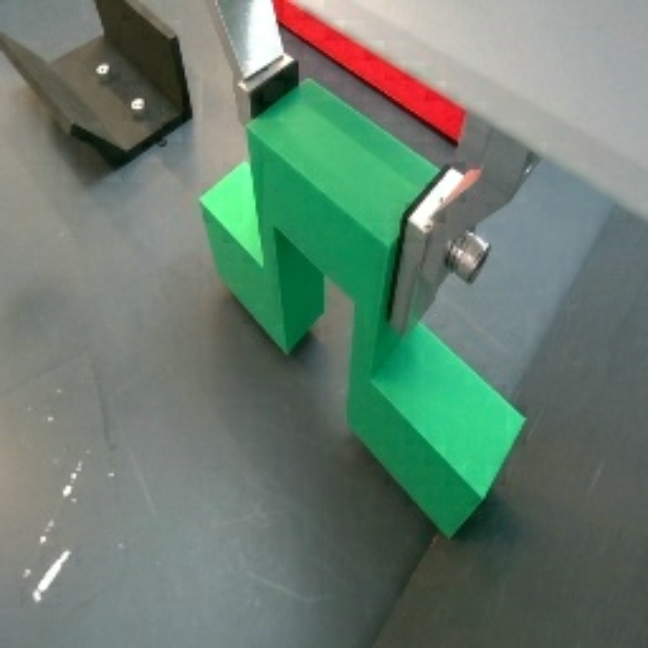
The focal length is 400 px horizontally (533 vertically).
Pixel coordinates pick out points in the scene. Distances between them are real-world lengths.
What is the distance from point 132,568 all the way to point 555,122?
0.196 m

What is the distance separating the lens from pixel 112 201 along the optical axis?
0.268 meters

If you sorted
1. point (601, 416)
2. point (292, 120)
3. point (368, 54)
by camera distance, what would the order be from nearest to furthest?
point (292, 120), point (601, 416), point (368, 54)

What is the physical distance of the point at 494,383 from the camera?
21.7cm

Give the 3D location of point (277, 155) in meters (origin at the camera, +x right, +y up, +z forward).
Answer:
(-0.013, 0.042, 0.132)

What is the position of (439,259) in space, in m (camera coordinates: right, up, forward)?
(0.034, 0.013, 0.110)

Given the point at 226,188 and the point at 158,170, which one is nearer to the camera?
the point at 226,188

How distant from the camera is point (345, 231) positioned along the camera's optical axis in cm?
12.3

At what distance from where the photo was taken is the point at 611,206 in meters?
0.277

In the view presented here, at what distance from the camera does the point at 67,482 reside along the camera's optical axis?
18.9cm

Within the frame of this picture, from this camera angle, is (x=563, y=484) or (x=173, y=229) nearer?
(x=563, y=484)

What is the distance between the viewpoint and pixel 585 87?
58 millimetres

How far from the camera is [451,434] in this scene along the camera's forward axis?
147 mm

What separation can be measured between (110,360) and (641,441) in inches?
9.73

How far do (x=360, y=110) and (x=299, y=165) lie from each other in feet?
0.697

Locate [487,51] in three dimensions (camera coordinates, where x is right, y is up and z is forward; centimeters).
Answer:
(2.9, 3.4, 6.6)

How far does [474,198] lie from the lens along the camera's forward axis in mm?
96

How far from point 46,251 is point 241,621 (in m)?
0.207

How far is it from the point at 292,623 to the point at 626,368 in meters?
0.168

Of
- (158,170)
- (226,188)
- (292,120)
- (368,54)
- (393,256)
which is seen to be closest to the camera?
(393,256)

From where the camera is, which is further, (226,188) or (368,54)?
(368,54)

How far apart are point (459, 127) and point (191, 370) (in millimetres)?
228

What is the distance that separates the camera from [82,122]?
26.0 cm
